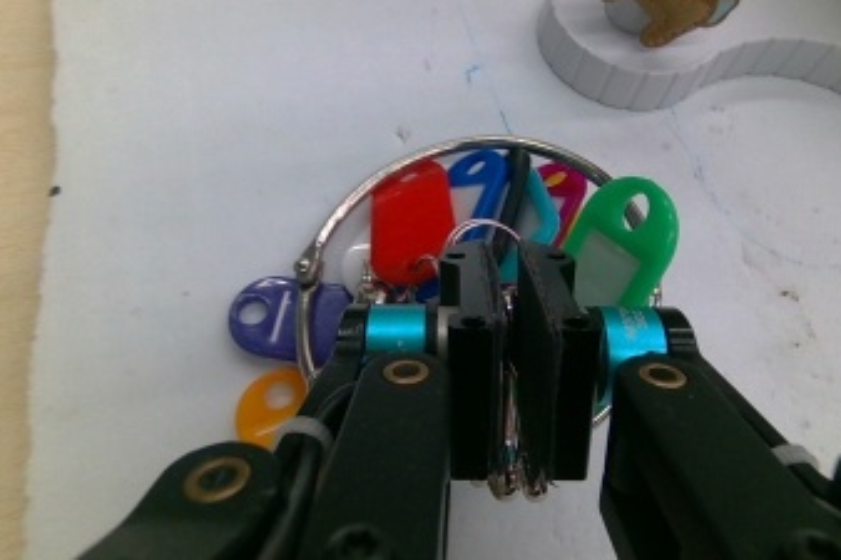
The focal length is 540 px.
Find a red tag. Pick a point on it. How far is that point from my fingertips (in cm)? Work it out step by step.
Where the fingertips would meet: at (496, 297), depth ≈ 11.4 cm
Red tag: at (411, 227), depth ≈ 13.2 cm
Ahead = object depth - fingertip depth = 13.2 - 11.4 = 1.8 cm
Right of the fingertips ≈ -1.9 cm
Down from the fingertips ≈ -1.6 cm
Straight-line distance = √(ahead² + right² + down²) = √(1.8² + (-1.9)² + (-1.6)²) = 3.1 cm
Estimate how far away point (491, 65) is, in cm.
18.0
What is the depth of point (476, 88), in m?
0.176
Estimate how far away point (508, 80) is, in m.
0.178
